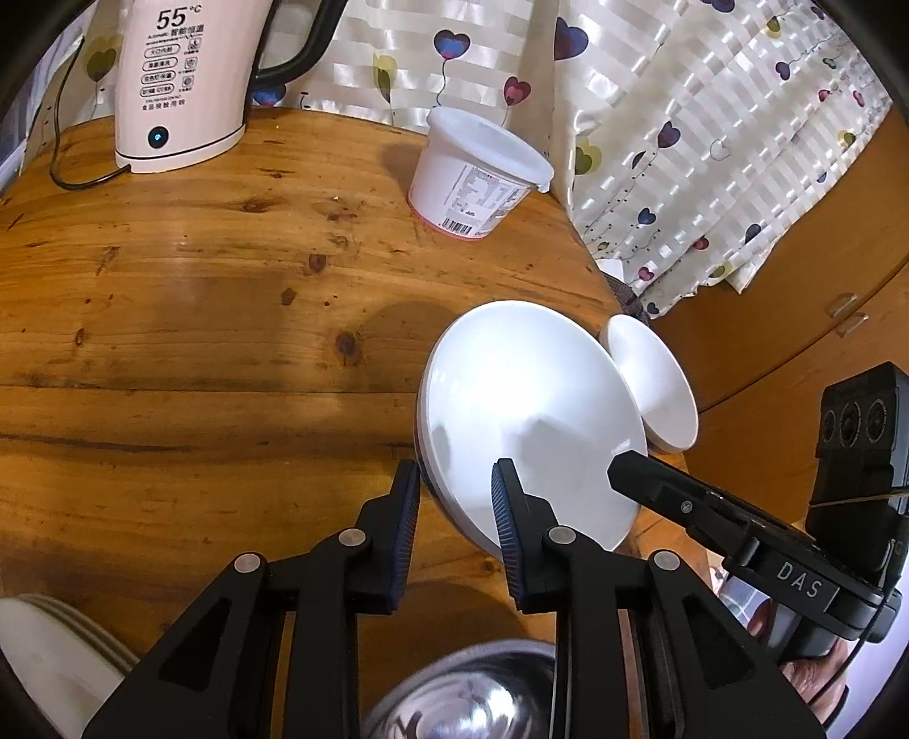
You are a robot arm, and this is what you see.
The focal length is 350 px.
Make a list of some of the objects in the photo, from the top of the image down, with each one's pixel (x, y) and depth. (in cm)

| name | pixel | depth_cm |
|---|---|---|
| white plastic tub | [471, 171] | 22.8 |
| white bowl | [524, 383] | 15.8 |
| white bowl | [662, 393] | 25.9 |

